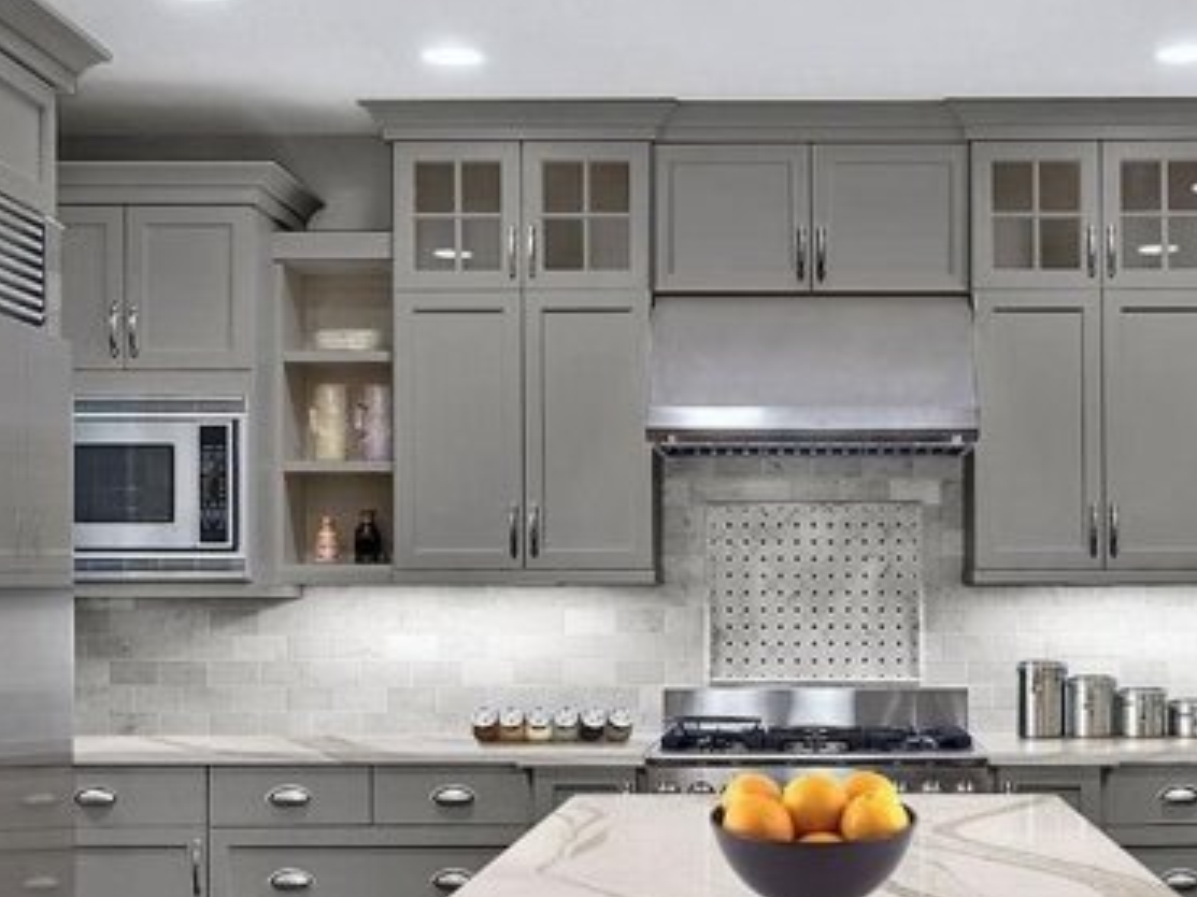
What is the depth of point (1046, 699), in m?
5.48
